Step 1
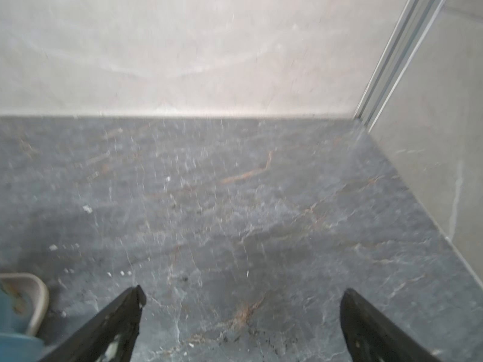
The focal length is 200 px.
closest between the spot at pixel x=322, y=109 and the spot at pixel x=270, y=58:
spot at pixel x=270, y=58
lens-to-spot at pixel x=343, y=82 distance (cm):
42.7
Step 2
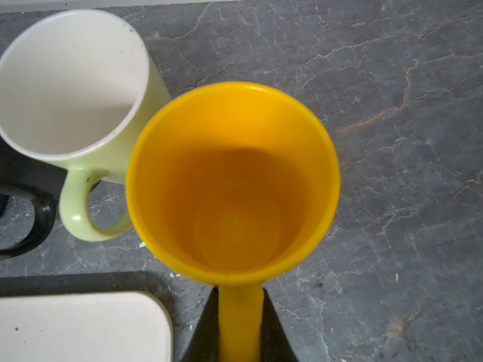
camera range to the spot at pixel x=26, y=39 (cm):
11.0
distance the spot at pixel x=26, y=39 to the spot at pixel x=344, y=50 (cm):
26.9
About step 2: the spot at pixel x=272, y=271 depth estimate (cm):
6.2
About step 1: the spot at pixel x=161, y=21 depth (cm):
33.7
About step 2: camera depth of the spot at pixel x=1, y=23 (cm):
24.3
